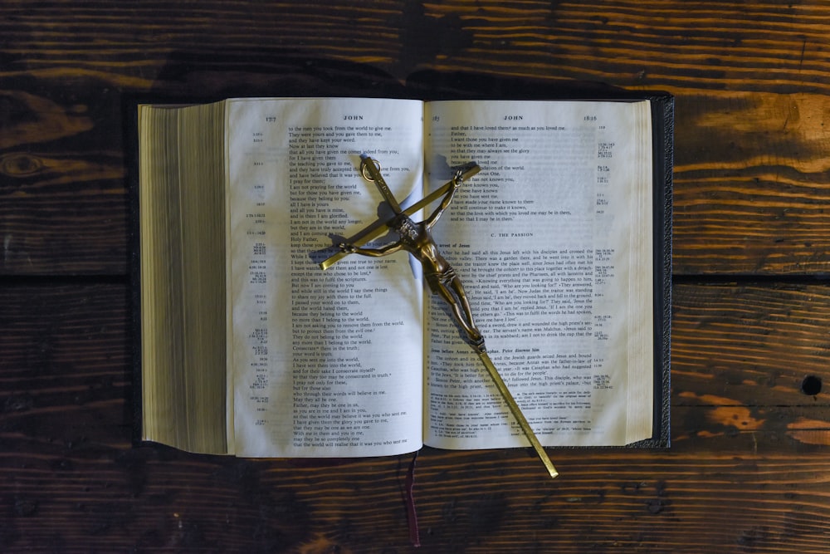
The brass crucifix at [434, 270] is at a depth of 45.0 cm.
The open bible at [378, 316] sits 46.5 cm from the camera.
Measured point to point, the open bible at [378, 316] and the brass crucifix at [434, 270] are 4.5 cm apart.
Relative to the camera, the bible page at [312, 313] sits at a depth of 46.5 cm.
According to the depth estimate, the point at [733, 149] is 47.3 cm from the camera.
